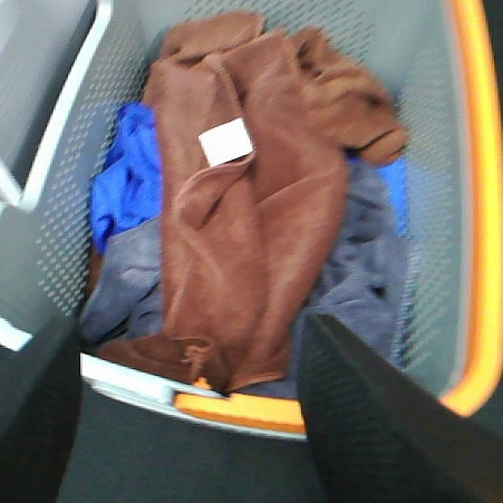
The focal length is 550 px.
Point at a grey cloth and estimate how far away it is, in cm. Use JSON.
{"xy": [359, 288], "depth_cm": 37.5}
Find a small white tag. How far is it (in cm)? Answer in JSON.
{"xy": [225, 143], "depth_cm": 40.4}
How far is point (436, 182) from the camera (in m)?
0.368
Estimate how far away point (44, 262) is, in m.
0.370
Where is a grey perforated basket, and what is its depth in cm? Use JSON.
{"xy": [386, 17], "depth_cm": 47.4}
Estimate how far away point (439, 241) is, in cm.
34.0
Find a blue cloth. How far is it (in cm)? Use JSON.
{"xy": [126, 191], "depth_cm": 44.5}
